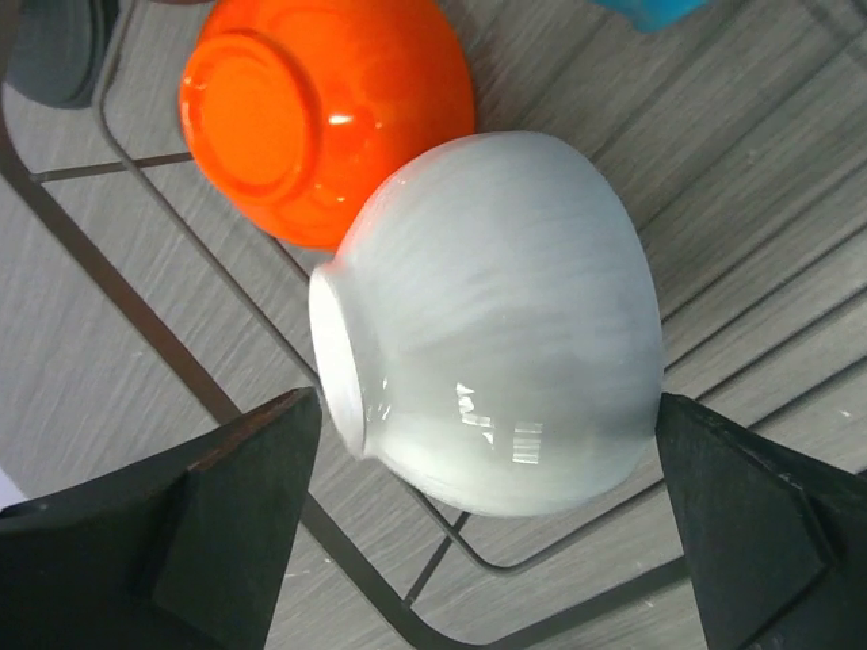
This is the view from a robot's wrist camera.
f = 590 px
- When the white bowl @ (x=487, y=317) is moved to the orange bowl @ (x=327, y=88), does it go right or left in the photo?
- left
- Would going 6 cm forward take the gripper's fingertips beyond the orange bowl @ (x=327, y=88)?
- no
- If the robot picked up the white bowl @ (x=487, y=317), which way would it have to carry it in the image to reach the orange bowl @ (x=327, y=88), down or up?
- up
